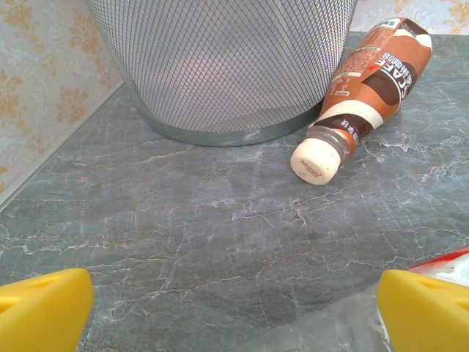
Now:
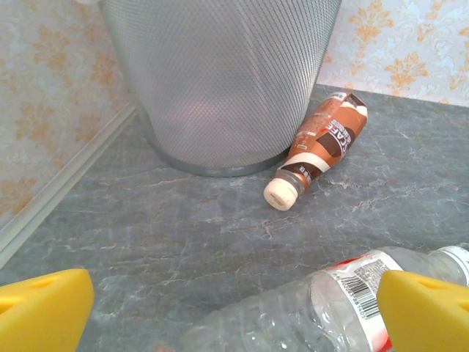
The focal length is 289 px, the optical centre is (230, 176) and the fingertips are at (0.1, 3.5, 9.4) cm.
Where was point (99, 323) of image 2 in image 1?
out of view
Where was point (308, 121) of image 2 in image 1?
[347, 61]
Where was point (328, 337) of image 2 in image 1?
out of view
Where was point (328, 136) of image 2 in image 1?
[380, 74]
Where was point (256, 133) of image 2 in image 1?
[276, 84]
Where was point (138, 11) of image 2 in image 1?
out of view
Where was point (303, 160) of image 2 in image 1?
[346, 110]
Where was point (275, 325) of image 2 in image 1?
out of view
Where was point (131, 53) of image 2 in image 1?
out of view
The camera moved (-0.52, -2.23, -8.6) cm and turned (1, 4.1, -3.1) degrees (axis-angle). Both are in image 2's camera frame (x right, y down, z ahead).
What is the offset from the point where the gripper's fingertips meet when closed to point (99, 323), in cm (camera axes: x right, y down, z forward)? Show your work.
Same point in image 1: out of view, so can't triangulate
Estimated depth ≈ 23.0 cm
Right of the camera ≈ -10.6 cm
Down from the camera ≈ 11.8 cm
From the fingertips = (right, down, depth) - fingertips = (-10.6, 11.8, 23.0) - (0.1, 3.5, 9.4) = (-10.7, 8.3, 13.6) cm
Is that point where the fingertips would close? no
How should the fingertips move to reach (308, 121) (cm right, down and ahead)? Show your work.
Same point in image 1: (347, 61)
Lens distortion: small
Without the rotation = (347, 61) rotated by (-1, -4.1, 3.1) degrees = (329, 75)
Parallax in y = 75 - 121 = -46 px
Pixels from centre = 75 - 176 = -101 px
Depth = (focal length * move down - pixels from centre * move ahead) / parallax = (289 * (-2.23) - (-101) * (-8.6)) / (-46) = (-644.47 - 868.6) / (-46) = -1513.07 / (-46) = 32.9 cm
Right of the camera = (x - centre x) * depth / focal length = (308 - 230) * 32.9 / 289 = 8.9 cm
Down from the camera = (y - centre y) * depth / focal length = (121 - 176) * 32.9 / 289 = -6.3 cm
From the fingertips = (right, down, depth) - fingertips = (8.9, -6.3, 32.9) - (0.1, 3.5, 9.4) = (8.8, -9.8, 23.5) cm
Is that point where the fingertips would close? no
